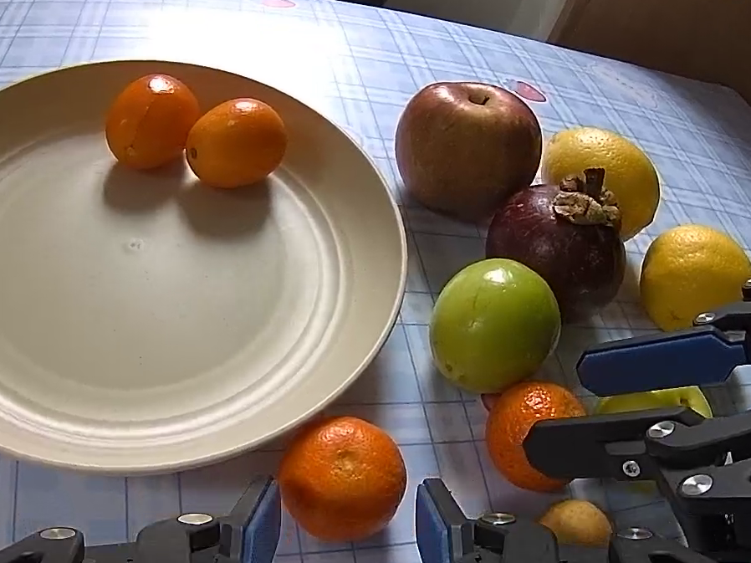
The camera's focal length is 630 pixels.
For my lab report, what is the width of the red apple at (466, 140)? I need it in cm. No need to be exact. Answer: 6
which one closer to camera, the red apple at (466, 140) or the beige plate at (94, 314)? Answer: beige plate
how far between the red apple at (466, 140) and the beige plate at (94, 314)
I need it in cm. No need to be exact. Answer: 16
